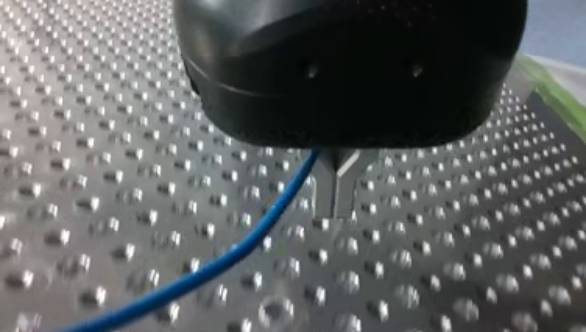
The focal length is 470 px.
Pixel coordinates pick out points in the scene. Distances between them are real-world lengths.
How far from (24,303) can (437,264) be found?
0.13 m

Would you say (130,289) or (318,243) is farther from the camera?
(318,243)

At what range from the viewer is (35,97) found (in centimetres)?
22.3

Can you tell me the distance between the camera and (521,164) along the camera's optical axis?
0.912ft

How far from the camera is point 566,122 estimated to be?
15.00 inches

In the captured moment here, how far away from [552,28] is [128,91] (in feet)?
2.44

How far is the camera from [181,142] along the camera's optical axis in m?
0.21

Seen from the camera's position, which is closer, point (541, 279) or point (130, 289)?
point (130, 289)

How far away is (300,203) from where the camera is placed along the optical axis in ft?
0.62

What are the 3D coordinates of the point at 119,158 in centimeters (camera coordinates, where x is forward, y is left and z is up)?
(19.1, 7.0, 0.3)

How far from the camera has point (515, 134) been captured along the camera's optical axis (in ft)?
1.07

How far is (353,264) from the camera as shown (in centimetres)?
16.2

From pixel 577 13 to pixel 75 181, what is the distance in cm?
86.6

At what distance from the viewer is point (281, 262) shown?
0.15 m

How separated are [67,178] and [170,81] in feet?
0.39

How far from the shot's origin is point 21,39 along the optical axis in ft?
0.93

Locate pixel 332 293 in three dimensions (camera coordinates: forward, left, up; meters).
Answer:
(0.146, -0.012, -0.040)

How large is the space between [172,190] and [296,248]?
0.05 metres

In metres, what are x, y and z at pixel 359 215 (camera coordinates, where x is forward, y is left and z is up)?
(0.190, -0.027, -0.020)

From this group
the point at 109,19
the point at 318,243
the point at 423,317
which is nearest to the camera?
the point at 423,317

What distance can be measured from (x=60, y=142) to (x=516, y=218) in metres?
0.20

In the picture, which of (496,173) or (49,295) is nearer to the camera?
(49,295)

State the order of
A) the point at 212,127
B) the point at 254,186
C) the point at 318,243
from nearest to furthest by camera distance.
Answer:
the point at 318,243
the point at 254,186
the point at 212,127
